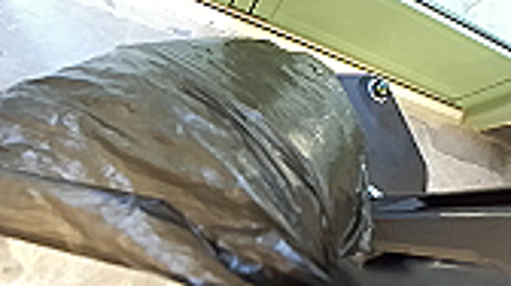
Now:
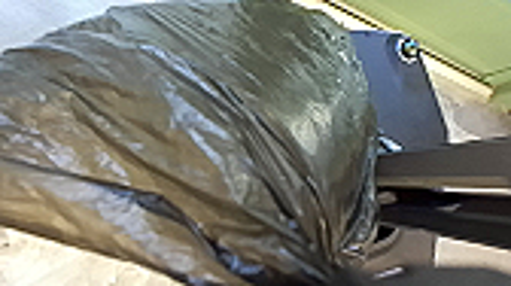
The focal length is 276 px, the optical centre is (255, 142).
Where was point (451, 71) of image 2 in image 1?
[423, 98]
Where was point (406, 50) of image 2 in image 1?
[377, 90]
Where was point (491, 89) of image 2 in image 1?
[461, 112]
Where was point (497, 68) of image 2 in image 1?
[464, 92]
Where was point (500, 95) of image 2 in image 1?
[471, 117]
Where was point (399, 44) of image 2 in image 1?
[371, 86]
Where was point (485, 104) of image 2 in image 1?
[458, 126]
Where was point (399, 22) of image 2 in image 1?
[370, 57]
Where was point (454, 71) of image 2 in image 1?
[426, 98]
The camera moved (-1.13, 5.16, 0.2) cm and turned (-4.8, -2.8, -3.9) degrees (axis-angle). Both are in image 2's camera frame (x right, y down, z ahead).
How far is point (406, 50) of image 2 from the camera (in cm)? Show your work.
Match in image 1: (377, 90)
Lens distortion: small
Without the rotation = (377, 90) rotated by (4.8, 2.8, 3.9) degrees = (400, 73)
Disparity in y = 73 - 50 = 23 px
Pixels from centre = 73 - 142 = -69 px
Depth = (focal length × move down - pixels from centre × move ahead) / disparity = (276 × 5.16 - (-69) × 0.2) / 23 = (1424.16 - (-13.8)) / 23 = 1437.96 / 23 = 62.5 cm
